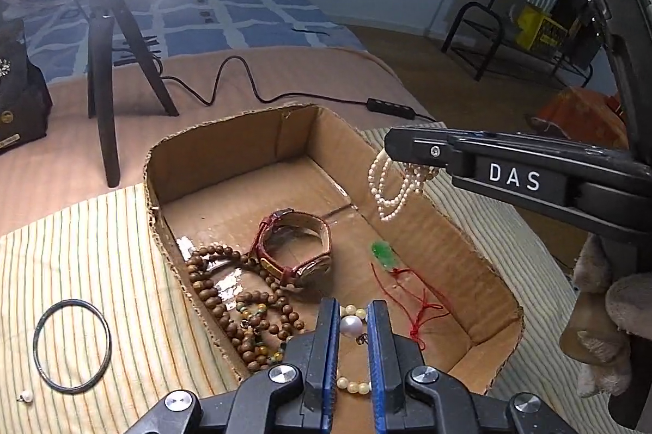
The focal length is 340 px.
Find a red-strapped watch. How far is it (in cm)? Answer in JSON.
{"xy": [299, 274], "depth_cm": 21.8}
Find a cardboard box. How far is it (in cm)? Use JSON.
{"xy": [212, 179], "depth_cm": 26.7}
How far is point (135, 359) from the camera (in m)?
0.173
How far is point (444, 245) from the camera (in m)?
0.249
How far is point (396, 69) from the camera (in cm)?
134.8
